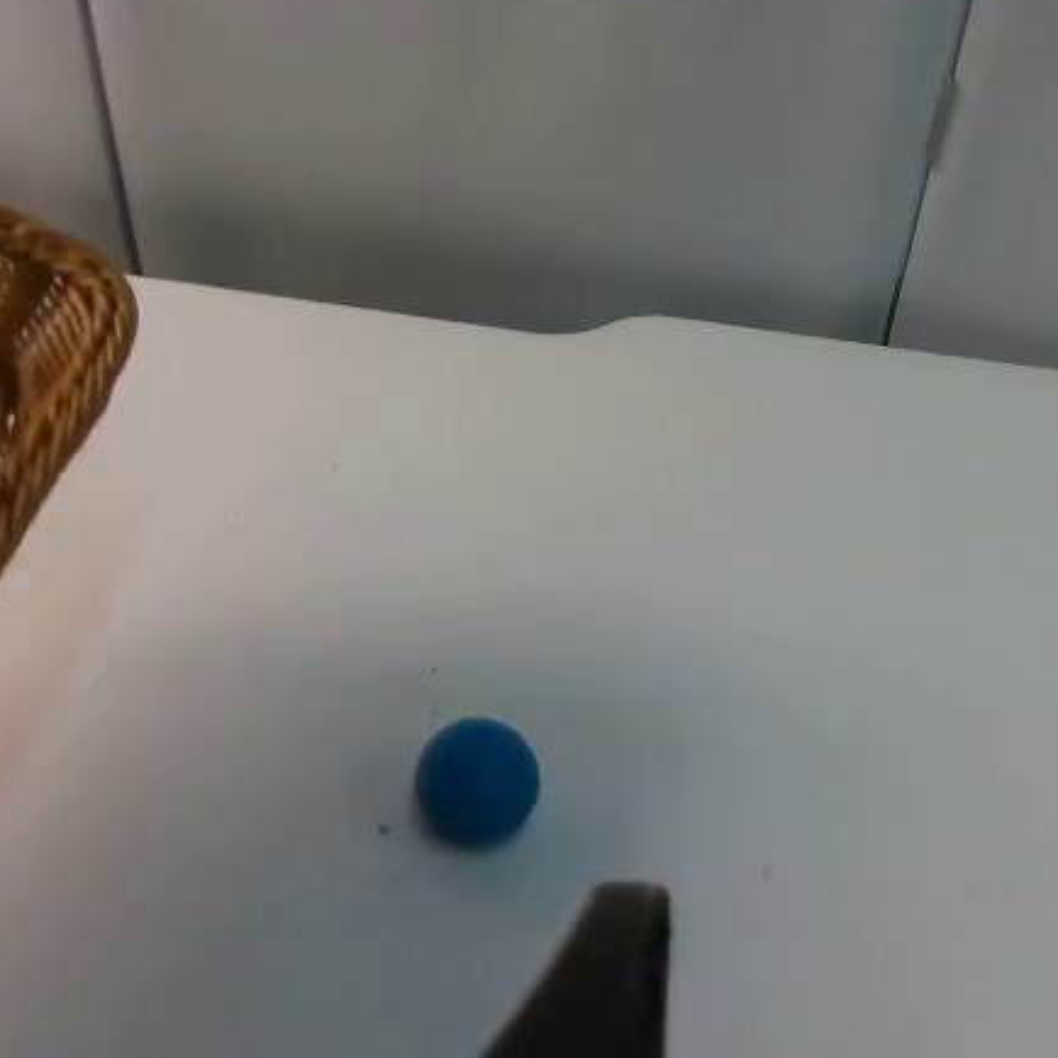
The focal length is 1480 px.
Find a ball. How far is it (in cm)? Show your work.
Location: (476, 783)
Opposite edges: (476, 717), (476, 852)
Size in the image = 852 - 717 = 135 px
Real size ~ 4.7 cm
Depth = focal length * real size / size in the image = 1480 * 4.7 / 135 = 51.5 cm
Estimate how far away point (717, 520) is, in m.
0.676
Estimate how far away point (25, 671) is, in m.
0.554
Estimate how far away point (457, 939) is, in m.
0.507
